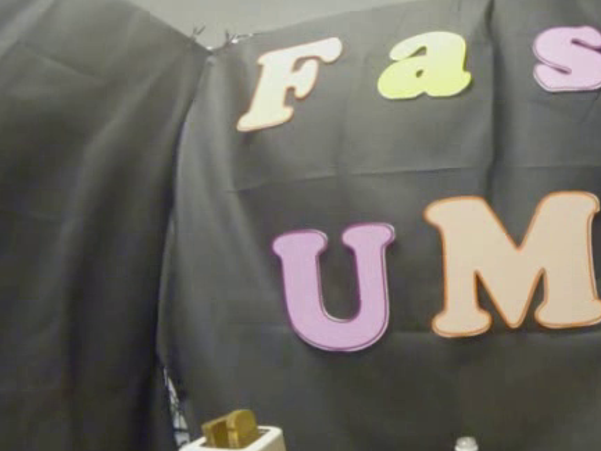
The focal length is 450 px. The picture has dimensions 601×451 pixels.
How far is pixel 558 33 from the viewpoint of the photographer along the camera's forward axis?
0.909 meters

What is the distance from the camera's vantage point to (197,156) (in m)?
1.239

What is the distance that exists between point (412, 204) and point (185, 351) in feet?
2.300

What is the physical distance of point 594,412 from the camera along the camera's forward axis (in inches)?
25.65

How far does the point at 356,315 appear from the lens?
3.118 ft

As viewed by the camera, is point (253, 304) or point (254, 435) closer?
point (254, 435)

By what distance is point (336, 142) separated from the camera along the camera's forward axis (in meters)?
1.070

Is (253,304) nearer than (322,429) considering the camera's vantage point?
No

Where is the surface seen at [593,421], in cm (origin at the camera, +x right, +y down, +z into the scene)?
(52.9, 42.7, 64.8)

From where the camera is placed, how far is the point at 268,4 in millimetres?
1504

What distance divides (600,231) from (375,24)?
0.876 m

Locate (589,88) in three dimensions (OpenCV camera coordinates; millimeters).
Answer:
(590, -387, 832)

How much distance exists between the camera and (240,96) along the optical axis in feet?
4.123

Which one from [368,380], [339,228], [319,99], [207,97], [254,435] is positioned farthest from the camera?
[207,97]

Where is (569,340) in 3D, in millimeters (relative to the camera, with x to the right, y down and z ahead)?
(497, 246, 715)

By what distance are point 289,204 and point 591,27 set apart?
0.888m

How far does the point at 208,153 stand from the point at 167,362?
61.6 centimetres

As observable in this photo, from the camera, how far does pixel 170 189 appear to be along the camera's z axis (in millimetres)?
1240

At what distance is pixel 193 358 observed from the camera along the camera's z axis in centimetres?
110.6

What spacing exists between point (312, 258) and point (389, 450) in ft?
1.673

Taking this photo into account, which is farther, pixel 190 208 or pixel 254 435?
pixel 190 208

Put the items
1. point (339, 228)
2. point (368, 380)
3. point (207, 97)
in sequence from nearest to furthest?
point (368, 380) < point (339, 228) < point (207, 97)

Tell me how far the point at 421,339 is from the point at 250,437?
41.2 cm
